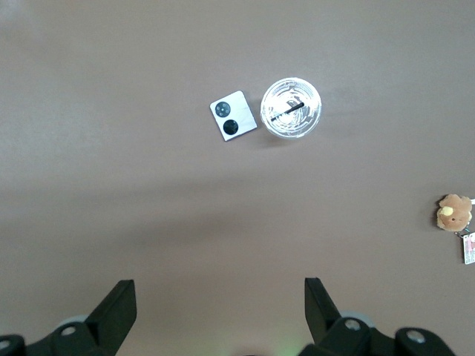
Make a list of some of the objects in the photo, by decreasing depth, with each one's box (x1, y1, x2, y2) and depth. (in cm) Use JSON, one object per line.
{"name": "brown plush keychain", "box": [437, 194, 475, 232], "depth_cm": 59.0}
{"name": "clear plastic container", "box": [261, 78, 321, 139], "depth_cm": 46.2}

